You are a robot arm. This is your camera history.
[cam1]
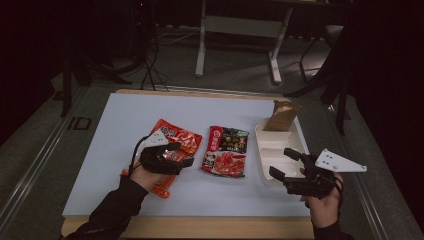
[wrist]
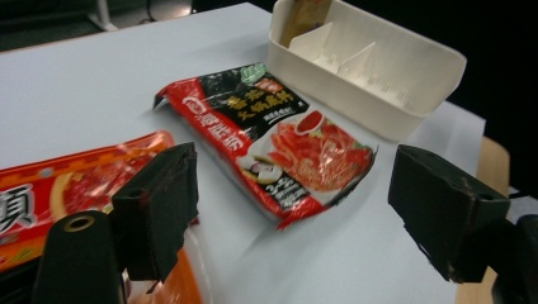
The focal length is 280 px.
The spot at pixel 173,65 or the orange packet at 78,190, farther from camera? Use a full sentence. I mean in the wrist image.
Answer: As for the spot at pixel 173,65 and the orange packet at 78,190, the farther away is the spot at pixel 173,65.
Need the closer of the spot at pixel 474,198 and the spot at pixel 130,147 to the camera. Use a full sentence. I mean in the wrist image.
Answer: When the spot at pixel 474,198 and the spot at pixel 130,147 are compared by distance to the camera, the closer is the spot at pixel 474,198.
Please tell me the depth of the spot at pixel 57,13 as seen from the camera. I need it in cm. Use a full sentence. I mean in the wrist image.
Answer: In camera coordinates, the spot at pixel 57,13 has a depth of 157.2 cm.
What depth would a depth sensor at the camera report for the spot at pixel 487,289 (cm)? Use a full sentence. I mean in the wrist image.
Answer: Relative to the camera, the spot at pixel 487,289 sits at a depth of 23.2 cm.
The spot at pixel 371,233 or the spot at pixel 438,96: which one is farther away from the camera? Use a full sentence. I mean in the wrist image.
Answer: Between the spot at pixel 371,233 and the spot at pixel 438,96, the greater distance from the camera belongs to the spot at pixel 438,96.
